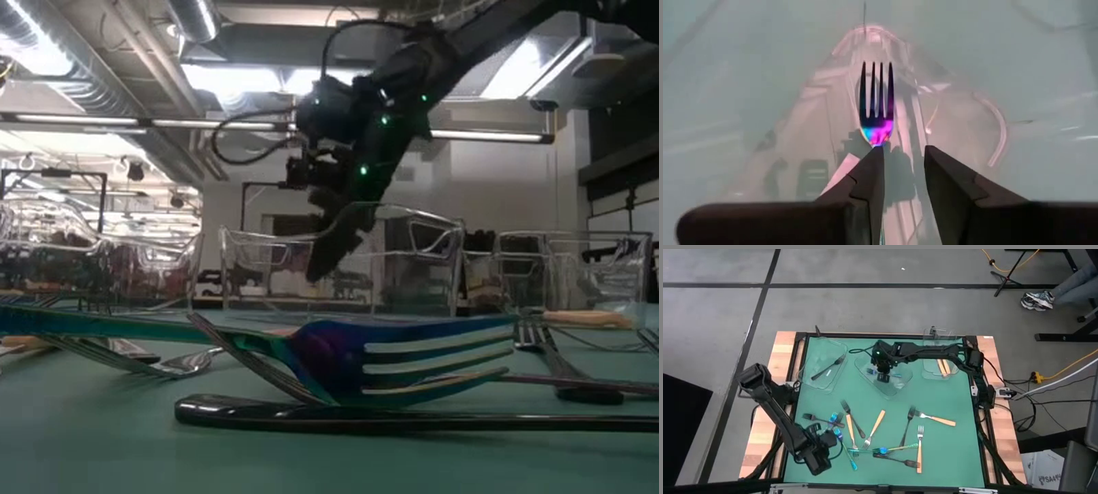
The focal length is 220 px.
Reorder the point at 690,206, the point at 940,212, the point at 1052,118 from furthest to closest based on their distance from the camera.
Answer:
1. the point at 1052,118
2. the point at 690,206
3. the point at 940,212

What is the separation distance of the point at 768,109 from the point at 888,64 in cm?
9.4

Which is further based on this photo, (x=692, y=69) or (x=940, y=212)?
(x=692, y=69)

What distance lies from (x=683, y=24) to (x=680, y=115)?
0.07 meters

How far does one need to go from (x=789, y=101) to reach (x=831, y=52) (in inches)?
1.88

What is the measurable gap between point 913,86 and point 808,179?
103mm

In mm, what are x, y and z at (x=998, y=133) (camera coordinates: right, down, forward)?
(90, 8, 169)

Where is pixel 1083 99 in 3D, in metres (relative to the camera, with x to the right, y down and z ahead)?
(0.165, -0.019, 0.178)

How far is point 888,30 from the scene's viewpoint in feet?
0.56

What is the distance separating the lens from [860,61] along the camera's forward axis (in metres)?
0.17

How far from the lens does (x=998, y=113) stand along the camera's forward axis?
17.0 centimetres

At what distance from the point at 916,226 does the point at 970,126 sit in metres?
0.08

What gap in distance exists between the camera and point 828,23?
169 mm

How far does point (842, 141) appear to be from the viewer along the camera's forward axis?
0.524 feet

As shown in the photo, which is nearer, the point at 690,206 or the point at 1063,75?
the point at 690,206

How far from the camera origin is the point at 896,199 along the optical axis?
6.19 inches

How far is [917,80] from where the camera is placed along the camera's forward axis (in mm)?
169

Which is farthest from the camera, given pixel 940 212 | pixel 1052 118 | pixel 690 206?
pixel 1052 118

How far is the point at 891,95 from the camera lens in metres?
0.15

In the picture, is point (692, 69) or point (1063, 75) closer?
point (692, 69)

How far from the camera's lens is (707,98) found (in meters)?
0.16

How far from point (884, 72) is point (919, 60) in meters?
0.03

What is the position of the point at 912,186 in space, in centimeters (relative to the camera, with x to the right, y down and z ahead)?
(2.3, 4.5, 15.9)
